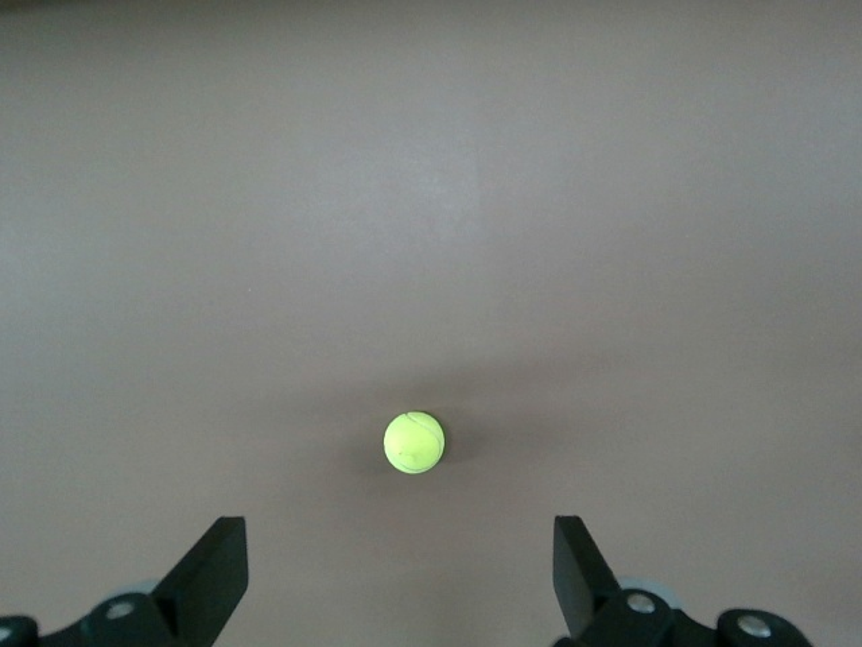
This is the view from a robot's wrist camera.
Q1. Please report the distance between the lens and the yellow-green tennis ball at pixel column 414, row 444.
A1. I'd say 0.548 m.

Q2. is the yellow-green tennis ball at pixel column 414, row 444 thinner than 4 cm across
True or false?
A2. false

